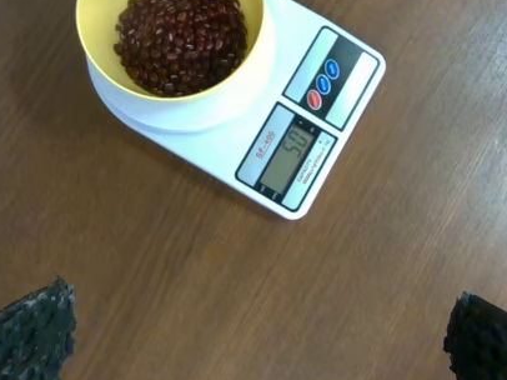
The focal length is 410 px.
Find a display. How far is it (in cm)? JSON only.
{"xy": [296, 143], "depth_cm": 31.4}
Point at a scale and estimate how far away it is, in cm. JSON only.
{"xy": [262, 135], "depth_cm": 31.0}
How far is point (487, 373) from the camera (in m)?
0.084
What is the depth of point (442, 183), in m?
0.331
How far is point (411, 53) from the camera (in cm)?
34.6
